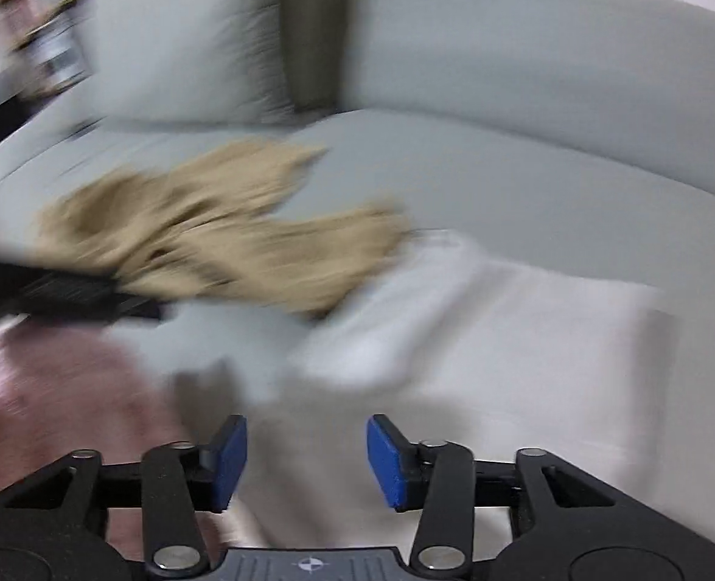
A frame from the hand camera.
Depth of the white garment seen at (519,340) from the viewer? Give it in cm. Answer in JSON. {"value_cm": 28.9}
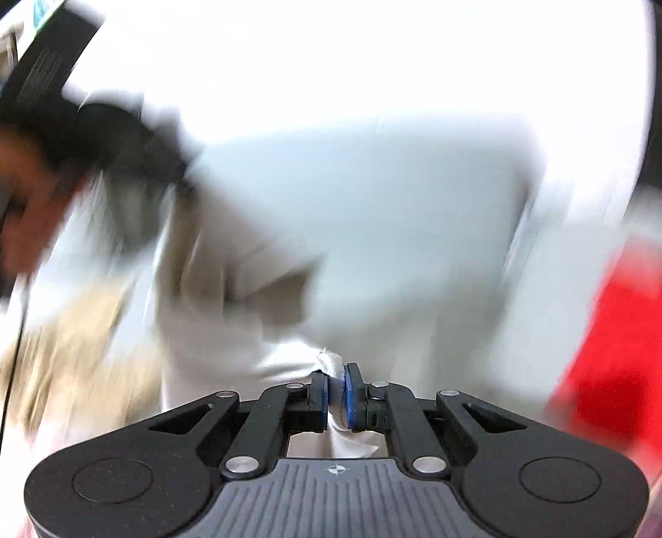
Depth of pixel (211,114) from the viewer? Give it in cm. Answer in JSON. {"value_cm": 77.5}
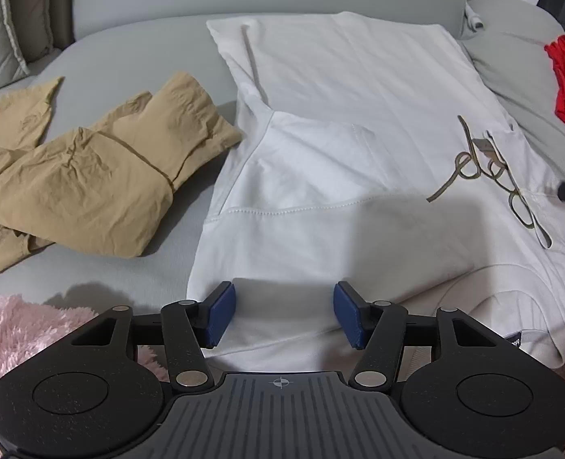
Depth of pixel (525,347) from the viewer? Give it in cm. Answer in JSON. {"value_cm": 14.5}
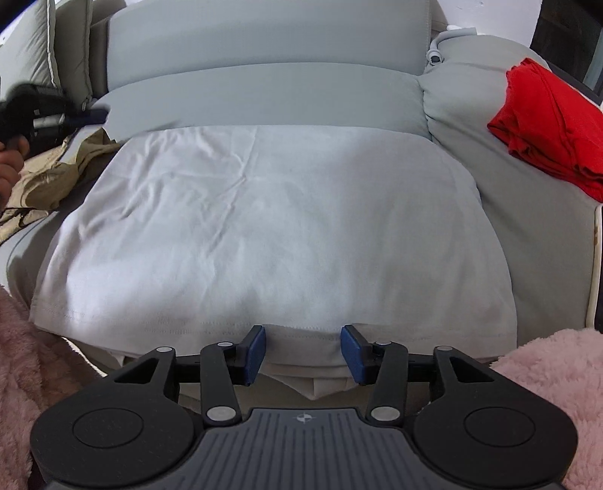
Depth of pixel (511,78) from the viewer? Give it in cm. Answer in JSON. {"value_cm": 23.1}
